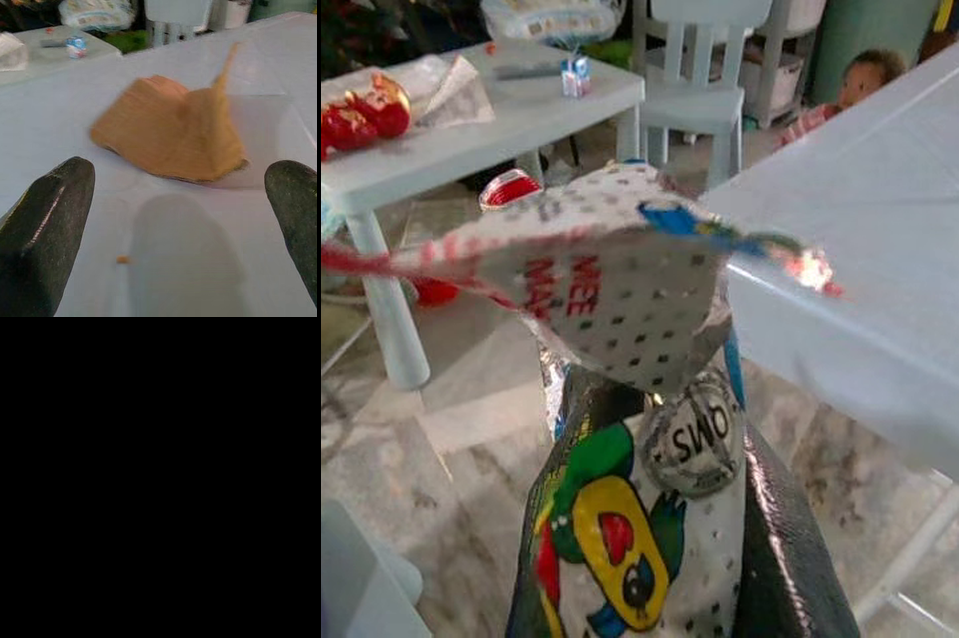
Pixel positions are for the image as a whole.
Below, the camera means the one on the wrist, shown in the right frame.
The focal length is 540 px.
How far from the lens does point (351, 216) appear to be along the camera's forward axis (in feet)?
2.860

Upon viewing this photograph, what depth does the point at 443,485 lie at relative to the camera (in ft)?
3.225

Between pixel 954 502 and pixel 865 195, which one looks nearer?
pixel 865 195

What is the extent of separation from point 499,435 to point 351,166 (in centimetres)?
56.8

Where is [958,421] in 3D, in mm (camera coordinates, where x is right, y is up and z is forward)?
(104, -34, 183)

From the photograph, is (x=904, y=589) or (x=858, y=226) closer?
(x=858, y=226)

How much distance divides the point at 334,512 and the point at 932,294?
0.682 meters

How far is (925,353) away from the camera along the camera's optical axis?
0.625ft

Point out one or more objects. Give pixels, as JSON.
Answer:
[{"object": "colourful snack wrapper", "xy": [617, 291]}]

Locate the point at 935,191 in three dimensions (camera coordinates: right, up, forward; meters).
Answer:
(0.149, 0.065, 0.280)

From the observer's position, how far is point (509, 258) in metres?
0.067

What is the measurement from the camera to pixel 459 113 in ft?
3.472

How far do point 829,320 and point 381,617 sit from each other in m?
0.577

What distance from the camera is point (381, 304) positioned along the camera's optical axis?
0.991m

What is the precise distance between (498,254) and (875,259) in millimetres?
203

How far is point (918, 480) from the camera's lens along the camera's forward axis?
103.8 cm

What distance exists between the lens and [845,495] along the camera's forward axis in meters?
1.006

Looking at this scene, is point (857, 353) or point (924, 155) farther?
point (924, 155)
